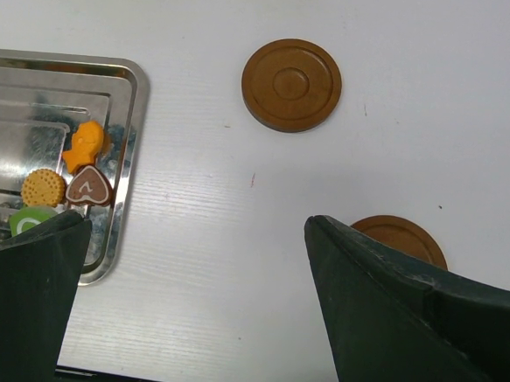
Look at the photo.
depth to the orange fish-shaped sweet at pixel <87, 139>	16.3 inches
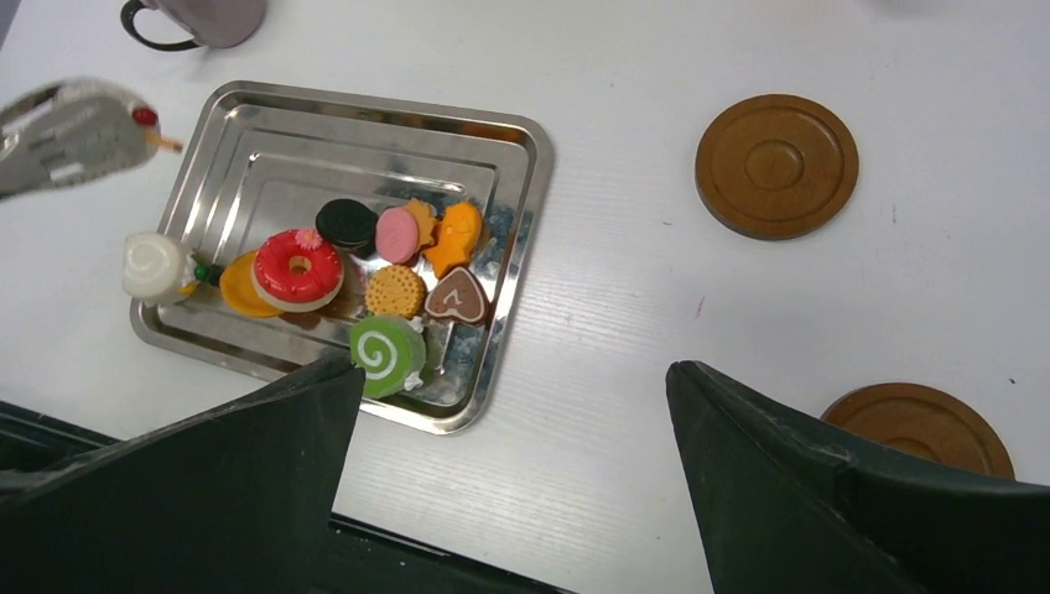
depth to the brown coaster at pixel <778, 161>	15.1 inches
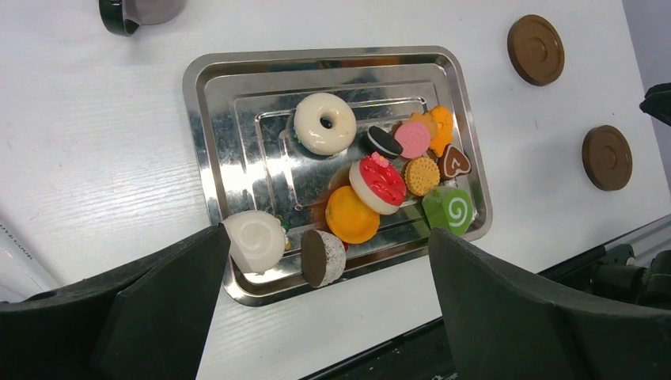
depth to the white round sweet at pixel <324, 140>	14.2 inches
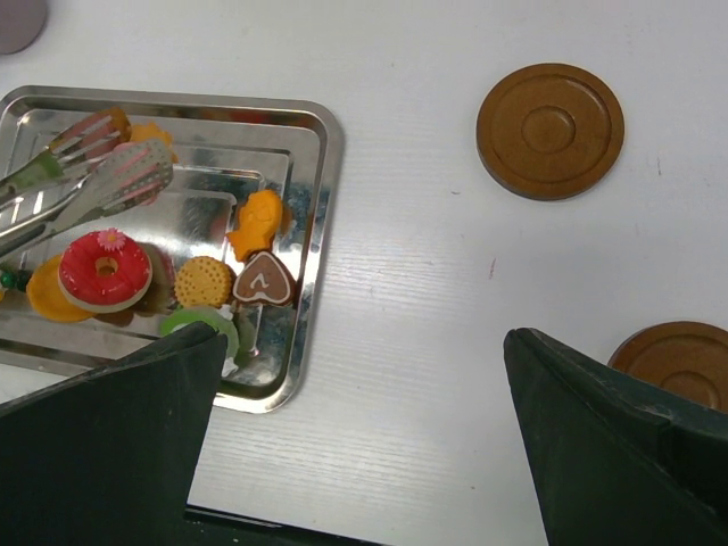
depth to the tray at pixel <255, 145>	16.7 inches
